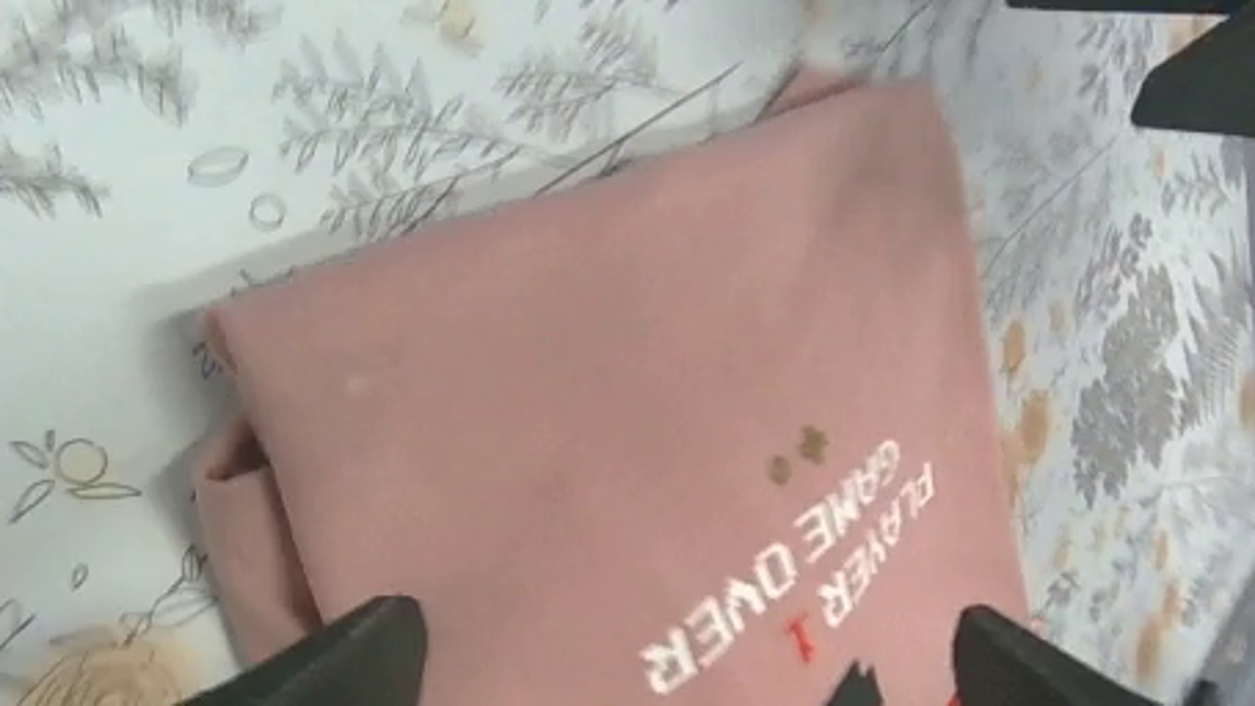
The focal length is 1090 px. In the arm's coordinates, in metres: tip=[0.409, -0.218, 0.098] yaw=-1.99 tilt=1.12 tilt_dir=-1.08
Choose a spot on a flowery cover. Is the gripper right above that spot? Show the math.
Flowery cover: pixel (155, 64)
Where the gripper would land: (360, 569)
Error right in the image ~ -0.025 m
Error up in the image ~ 0.086 m
Image right, in the arm's axes = (cos(yaw), sin(yaw)) = (cos(-1.99), sin(-1.99)) = (-0.407, -0.913)
Image up, in the arm's axes = (-sin(yaw), cos(yaw)) = (0.913, -0.407)
Move = error right * image right + error up * image up = -0.025 * (-0.407, -0.913) + 0.086 * (0.913, -0.407) = (0.089, -0.012) m
Goal = tip + move = (0.409, -0.218) + (0.089, -0.012) = (0.498, -0.230) m
Distance to move = sqrt(0.089**2 + (-0.012)**2) = 0.090 m
Lined up (within 0.02 m)? 0.090 >= 0.02, so no
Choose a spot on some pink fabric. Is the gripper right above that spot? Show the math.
Pink fabric: pixel (652, 417)
Where the gripper would land: (360, 569)
Error right in the image ~ 0.075 m
Error up in the image ~ 0.027 m
Image right, in the arm's axes = (cos(yaw), sin(yaw)) = (cos(-1.99), sin(-1.99)) = (-0.407, -0.913)
Image up, in the arm's axes = (-sin(yaw), cos(yaw)) = (0.913, -0.407)
Move = error right * image right + error up * image up = 0.075 * (-0.407, -0.913) + 0.027 * (0.913, -0.407) = (-0.006, -0.079) m
Goal = tip + move = (0.409, -0.218) + (-0.006, -0.079) = (0.403, -0.297) m
Distance to move = sqrt((-0.006)**2 + (-0.079)**2) = 0.079 m
Lined up (within 0.02 m)? 0.079 >= 0.02, so no
